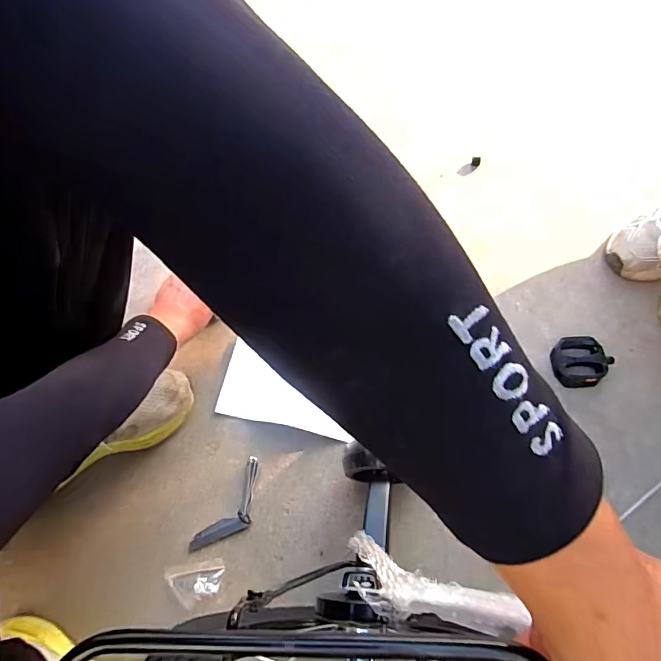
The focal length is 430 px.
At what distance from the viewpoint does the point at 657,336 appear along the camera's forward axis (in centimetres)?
64.5

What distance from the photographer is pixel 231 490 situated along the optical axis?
57.5cm

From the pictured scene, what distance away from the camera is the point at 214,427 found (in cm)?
61.5

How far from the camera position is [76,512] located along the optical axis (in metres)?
0.570

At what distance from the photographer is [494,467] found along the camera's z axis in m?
0.111

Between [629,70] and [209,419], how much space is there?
6.524ft

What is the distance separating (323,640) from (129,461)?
1.655 ft

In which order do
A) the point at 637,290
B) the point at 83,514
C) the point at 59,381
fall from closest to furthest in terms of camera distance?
the point at 59,381, the point at 83,514, the point at 637,290

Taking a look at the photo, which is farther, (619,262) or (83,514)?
(619,262)

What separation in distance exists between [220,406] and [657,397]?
64.4 cm

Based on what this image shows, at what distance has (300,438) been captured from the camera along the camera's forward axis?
60.3 cm

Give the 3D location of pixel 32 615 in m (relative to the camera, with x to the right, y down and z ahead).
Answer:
(-0.367, 0.352, 0.532)

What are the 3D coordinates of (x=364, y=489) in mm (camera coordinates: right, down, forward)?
(45, 212, 559)

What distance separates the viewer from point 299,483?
57.9 cm

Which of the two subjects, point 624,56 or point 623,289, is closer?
point 623,289

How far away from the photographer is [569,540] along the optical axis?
111mm

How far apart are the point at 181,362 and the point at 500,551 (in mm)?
599

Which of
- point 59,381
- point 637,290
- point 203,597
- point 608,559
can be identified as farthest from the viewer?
point 637,290

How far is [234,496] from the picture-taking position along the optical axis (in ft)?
1.869

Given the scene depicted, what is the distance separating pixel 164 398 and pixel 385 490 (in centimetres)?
31.8

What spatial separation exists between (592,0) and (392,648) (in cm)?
192.2

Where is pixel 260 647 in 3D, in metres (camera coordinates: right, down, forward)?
(-0.031, 0.141, 0.184)

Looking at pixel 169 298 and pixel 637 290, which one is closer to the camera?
pixel 169 298
